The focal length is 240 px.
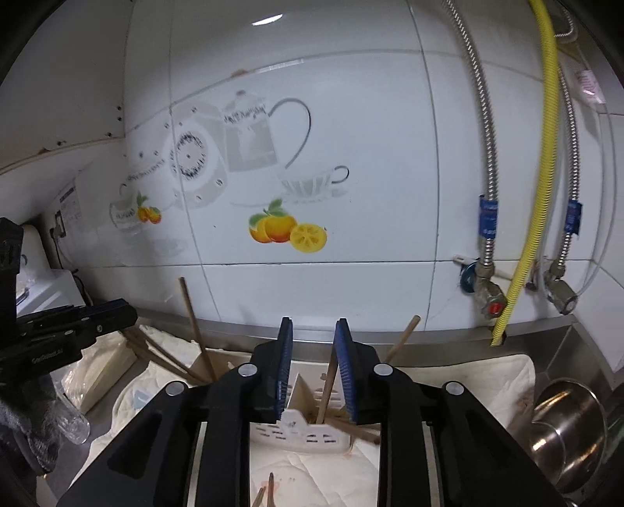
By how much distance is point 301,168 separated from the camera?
0.252 m

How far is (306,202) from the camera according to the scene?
269 mm

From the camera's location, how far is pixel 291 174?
258 millimetres

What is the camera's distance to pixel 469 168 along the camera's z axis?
0.206 m

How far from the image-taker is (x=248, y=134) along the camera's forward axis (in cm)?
24.5

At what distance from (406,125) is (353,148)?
0.064 metres

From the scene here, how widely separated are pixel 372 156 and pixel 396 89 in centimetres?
8.4

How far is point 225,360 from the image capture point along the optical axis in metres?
0.278

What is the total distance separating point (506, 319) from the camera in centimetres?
25.2

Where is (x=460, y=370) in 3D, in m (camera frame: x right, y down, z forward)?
(0.224, 0.158, 0.284)

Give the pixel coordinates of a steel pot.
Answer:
(565, 425)

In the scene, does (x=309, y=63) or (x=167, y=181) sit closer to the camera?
(x=309, y=63)

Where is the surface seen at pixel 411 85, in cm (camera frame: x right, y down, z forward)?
(10.5, -18.8, 18.3)

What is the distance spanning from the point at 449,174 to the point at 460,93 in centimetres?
9.9

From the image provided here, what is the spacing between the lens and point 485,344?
0.269 m

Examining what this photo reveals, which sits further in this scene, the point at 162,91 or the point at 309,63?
the point at 162,91

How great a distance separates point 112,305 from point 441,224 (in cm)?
33.8

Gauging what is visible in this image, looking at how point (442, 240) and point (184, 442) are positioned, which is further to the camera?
point (442, 240)
